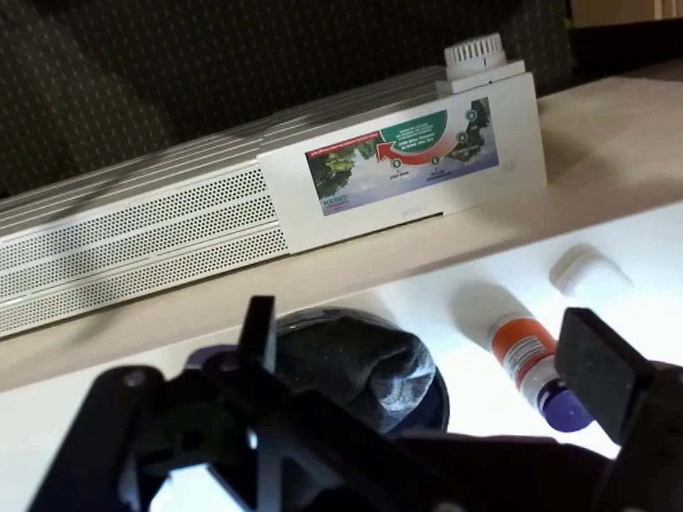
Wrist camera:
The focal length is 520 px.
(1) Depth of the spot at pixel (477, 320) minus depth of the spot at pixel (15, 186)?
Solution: -71.0 cm
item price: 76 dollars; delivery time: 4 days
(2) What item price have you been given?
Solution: The item price is 76 dollars.
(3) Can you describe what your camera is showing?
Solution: Beyond my dark gripper there's a white surface with a dark cloth in a round container, an orange and white bottle with a purple cap and a small white object, and behind them a long white slatted unit with a colourful label.
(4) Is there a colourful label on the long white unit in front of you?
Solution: Yes, there is.
